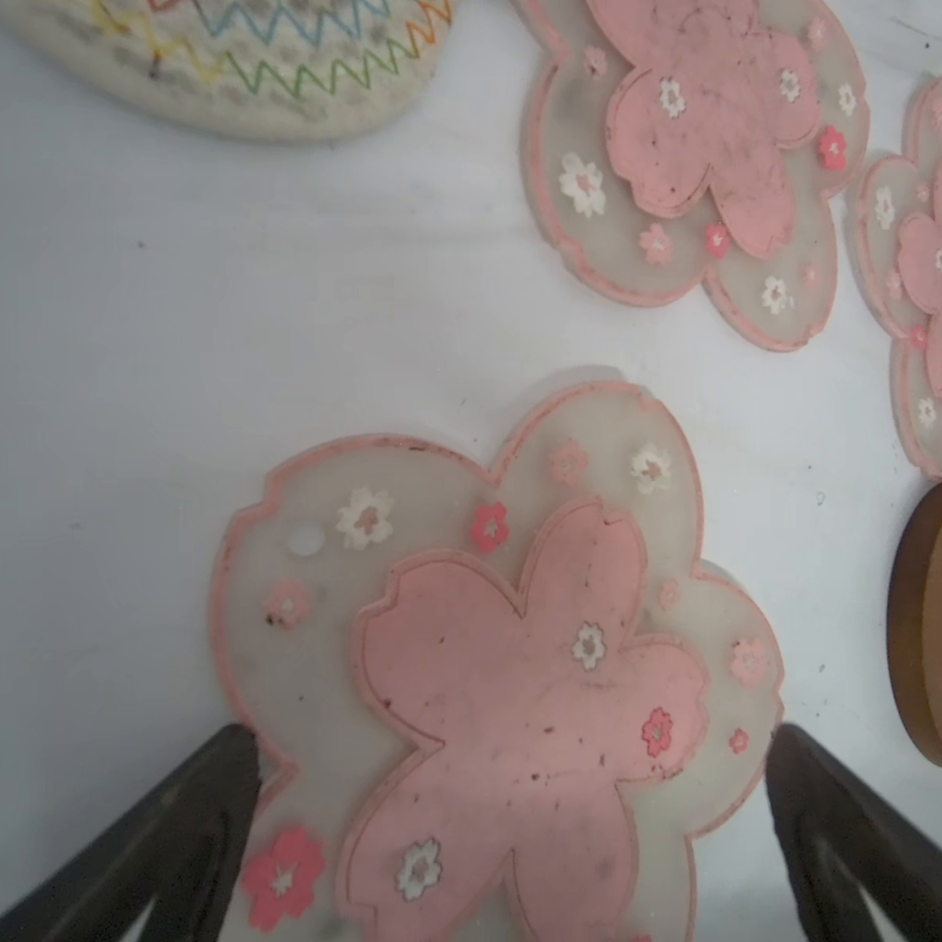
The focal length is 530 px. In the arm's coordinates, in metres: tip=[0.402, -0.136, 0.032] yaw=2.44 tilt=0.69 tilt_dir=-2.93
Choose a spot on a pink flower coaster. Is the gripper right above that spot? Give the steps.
Pink flower coaster: at (501, 681)
Spot straight below the gripper: (458, 715)
Offset right in the image ≈ 0.011 m
Offset up in the image ≈ 0.005 m
Image right, in the arm's axes = (cos(yaw), sin(yaw)) = (cos(2.44), sin(2.44)) = (-0.764, 0.645)
Image up, in the arm's axes = (-sin(yaw), cos(yaw)) = (-0.645, -0.764)
Move = offset right * image right + offset up * image up = 0.011 * (-0.764, 0.645) + 0.005 * (-0.645, -0.764) = (-0.012, 0.003) m
Target = tip + move = (0.402, -0.136) + (-0.012, 0.003) = (0.390, -0.133) m
Distance to move = sqrt((-0.012)^2 + 0.003^2) = 0.012 m
Lined up (within 0.02 m)? 0.012 < 0.02, so yes
